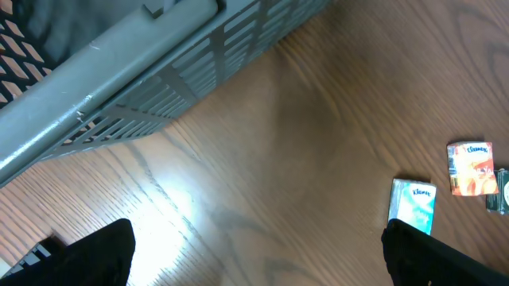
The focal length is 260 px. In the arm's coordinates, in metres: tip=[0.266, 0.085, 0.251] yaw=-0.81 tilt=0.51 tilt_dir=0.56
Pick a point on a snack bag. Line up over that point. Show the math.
Snack bag: at (471, 154)
Where the gripper would land: (234, 176)
Error right in the picture ≈ 0.326 m
Error up in the picture ≈ 0.033 m
Picture right, in the arm's axes = (cos(yaw), sin(yaw)) = (cos(-0.81), sin(-0.81)) = (0.689, -0.724)
Picture up, in the arm's axes = (-sin(yaw), cos(yaw)) = (0.724, 0.689)
Move = error right * picture right + error up * picture up = 0.326 * (0.689, -0.724) + 0.033 * (0.724, 0.689) = (0.249, -0.213) m
Target = tip + move = (0.266, 0.085) + (0.249, -0.213) = (0.515, -0.128) m
Length of the move = sqrt(0.249^2 + (-0.213)^2) = 0.328 m
Lined up to begin with (within 0.02 m)? 0.328 >= 0.02, so no
